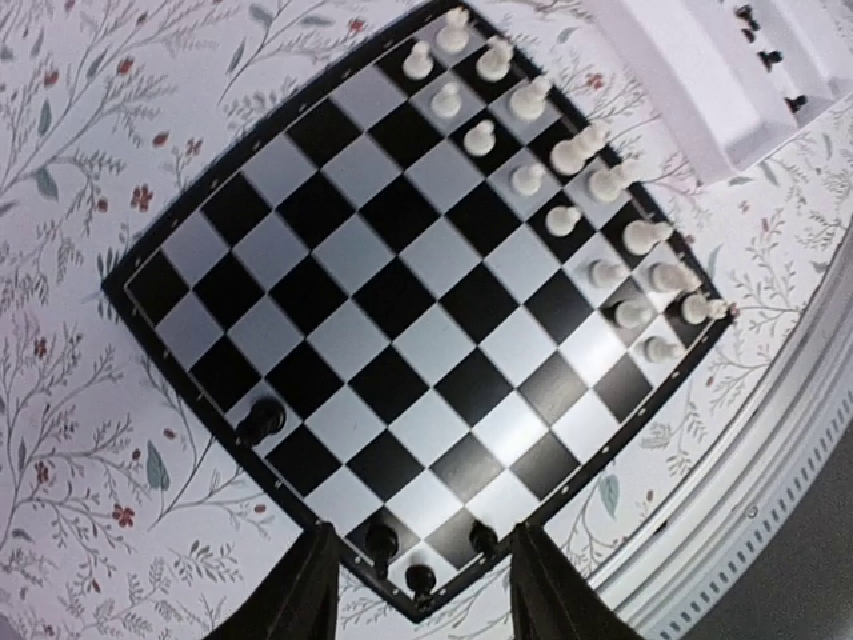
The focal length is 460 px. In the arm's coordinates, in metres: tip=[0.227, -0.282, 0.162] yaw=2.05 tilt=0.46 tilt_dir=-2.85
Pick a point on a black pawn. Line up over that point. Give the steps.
Black pawn: pixel (380, 540)
Going straight down, the gripper lands at: (400, 415)
Gap right in the picture ≈ -0.012 m
Gap up in the picture ≈ -0.074 m
Picture right, in the arm's axes = (cos(yaw), sin(yaw)) = (cos(2.05), sin(2.05)) = (-0.461, 0.887)
Picture up, in the arm's axes = (-sin(yaw), cos(yaw)) = (-0.887, -0.461)
Move = gap right * picture right + gap up * picture up = -0.012 * (-0.461, 0.887) + (-0.074) * (-0.887, -0.461) = (0.071, 0.023) m
New position = tip + move = (0.227, -0.282) + (0.071, 0.023) = (0.298, -0.259) m
Length of the move = sqrt(0.071^2 + 0.023^2) = 0.075 m
Lined up before the move (within 0.02 m)? 0.075 >= 0.02, so no
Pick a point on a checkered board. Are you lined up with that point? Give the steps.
Checkered board: pixel (356, 272)
Going straight down, the gripper lands at: (400, 415)
Gap right in the picture ≈ -0.022 m
Gap up in the picture ≈ 0.075 m
Picture right, in the arm's axes = (cos(yaw), sin(yaw)) = (cos(2.05), sin(2.05)) = (-0.461, 0.887)
Picture up, in the arm's axes = (-sin(yaw), cos(yaw)) = (-0.887, -0.461)
Move = gap right * picture right + gap up * picture up = -0.022 * (-0.461, 0.887) + 0.075 * (-0.887, -0.461) = (-0.056, -0.054) m
New position = tip + move = (0.227, -0.282) + (-0.056, -0.054) = (0.171, -0.336) m
Length of the move = sqrt((-0.056)^2 + (-0.054)^2) = 0.078 m
Lined up (within 0.02 m)? 0.078 >= 0.02, so no
